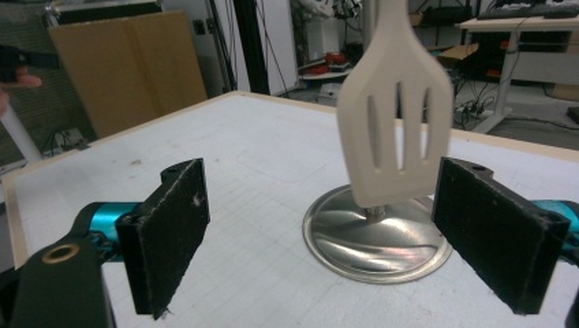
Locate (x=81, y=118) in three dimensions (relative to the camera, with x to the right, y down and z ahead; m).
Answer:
(-1.735, -0.376, 2.457)

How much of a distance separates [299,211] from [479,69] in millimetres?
2739

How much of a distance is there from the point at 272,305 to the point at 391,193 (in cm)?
13.1

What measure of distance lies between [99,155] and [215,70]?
6.278 feet

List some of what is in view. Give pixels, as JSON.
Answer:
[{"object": "spatula blade", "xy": [398, 103]}]

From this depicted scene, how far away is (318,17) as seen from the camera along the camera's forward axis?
9.289 ft

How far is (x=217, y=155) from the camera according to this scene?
500mm

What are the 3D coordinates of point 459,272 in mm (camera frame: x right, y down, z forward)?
(141, 90, 244)

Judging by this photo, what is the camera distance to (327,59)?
3047 millimetres

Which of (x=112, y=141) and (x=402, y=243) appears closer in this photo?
(x=402, y=243)

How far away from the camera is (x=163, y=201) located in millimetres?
72

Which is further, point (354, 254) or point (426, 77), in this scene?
point (354, 254)

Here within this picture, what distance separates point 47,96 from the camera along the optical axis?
2343 millimetres

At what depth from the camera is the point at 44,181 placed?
0.512m

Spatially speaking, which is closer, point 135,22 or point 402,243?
point 402,243

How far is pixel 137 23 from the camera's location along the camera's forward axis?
1751 mm

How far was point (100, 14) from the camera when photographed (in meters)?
1.797

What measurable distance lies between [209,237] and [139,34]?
1874 millimetres
